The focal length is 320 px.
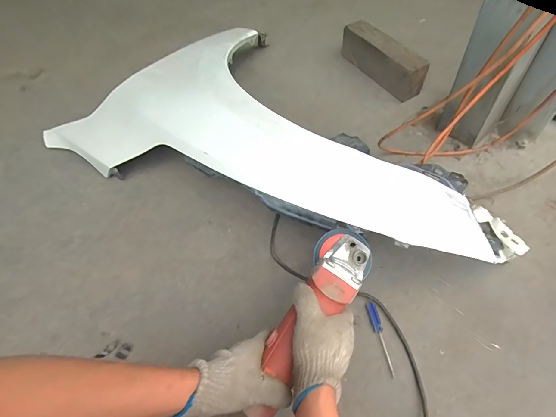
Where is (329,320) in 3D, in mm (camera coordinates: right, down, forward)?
(65, 140, 393)

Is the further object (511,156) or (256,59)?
(256,59)

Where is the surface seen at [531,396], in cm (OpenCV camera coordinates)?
(38.7, 28.6, 45.7)

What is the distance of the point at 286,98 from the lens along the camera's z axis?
3.121ft

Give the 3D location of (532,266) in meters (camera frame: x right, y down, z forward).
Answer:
(0.480, 0.110, 0.566)

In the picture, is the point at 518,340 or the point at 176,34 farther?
the point at 176,34

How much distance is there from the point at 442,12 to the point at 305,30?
0.50m

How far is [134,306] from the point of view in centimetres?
62.4

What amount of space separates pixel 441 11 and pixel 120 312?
4.495 ft

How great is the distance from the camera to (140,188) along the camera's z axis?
807 millimetres

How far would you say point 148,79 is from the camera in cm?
82.2

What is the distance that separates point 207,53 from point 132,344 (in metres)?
0.71

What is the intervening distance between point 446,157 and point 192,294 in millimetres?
642

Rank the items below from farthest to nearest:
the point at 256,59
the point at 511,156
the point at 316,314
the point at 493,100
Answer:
the point at 256,59 > the point at 511,156 > the point at 493,100 > the point at 316,314

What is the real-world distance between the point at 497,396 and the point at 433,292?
176mm

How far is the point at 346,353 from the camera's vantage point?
14.97 inches

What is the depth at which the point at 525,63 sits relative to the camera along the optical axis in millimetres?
586

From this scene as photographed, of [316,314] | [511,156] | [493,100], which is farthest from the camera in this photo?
[511,156]

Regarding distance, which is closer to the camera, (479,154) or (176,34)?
(479,154)

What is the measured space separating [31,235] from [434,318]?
0.86 metres

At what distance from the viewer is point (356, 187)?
56.2cm

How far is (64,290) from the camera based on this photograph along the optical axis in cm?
67.7

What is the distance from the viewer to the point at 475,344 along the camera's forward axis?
50.6cm
